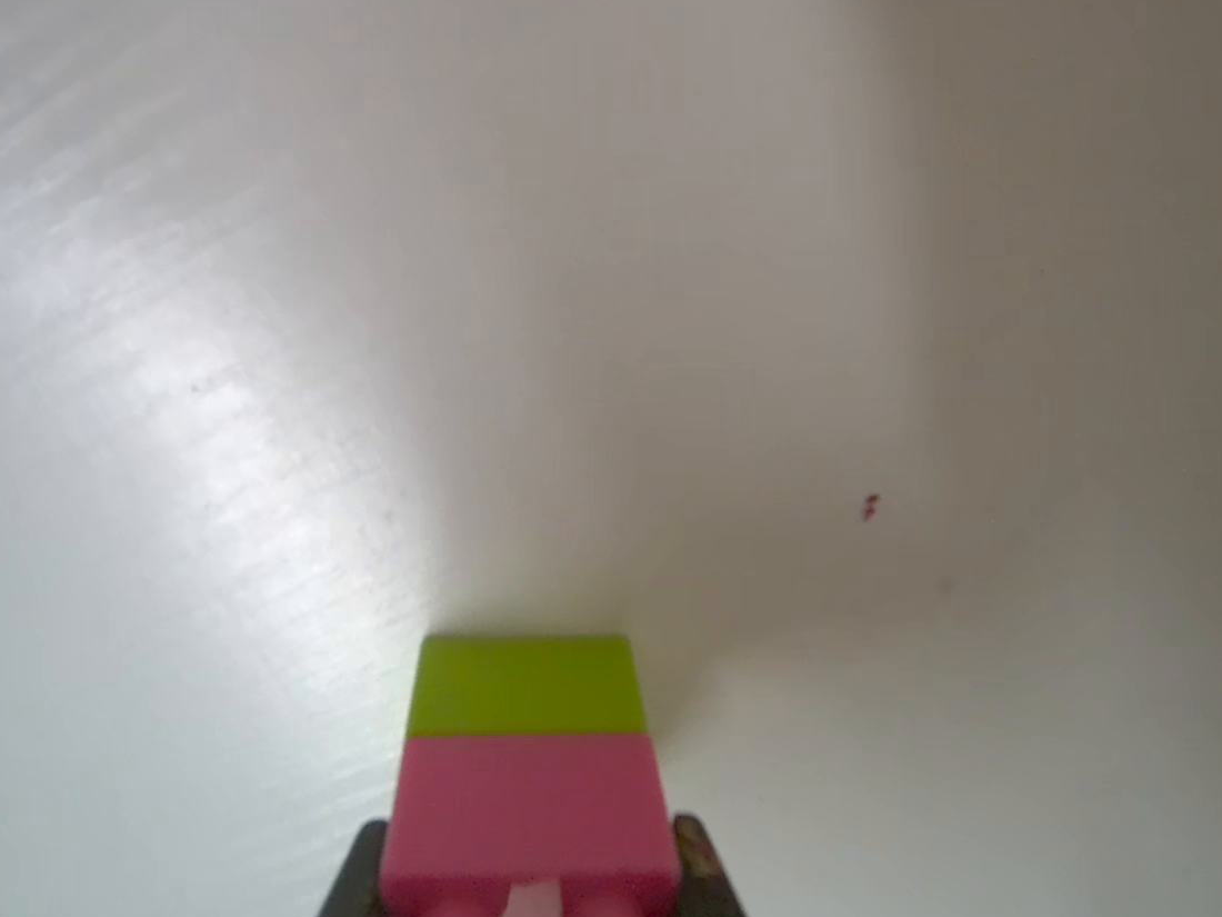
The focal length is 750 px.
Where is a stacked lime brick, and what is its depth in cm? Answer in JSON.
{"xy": [524, 685], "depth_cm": 10.3}
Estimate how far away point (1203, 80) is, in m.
0.094
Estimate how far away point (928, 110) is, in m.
0.093
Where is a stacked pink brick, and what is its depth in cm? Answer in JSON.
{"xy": [524, 803], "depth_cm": 8.3}
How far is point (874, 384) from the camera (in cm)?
10.5
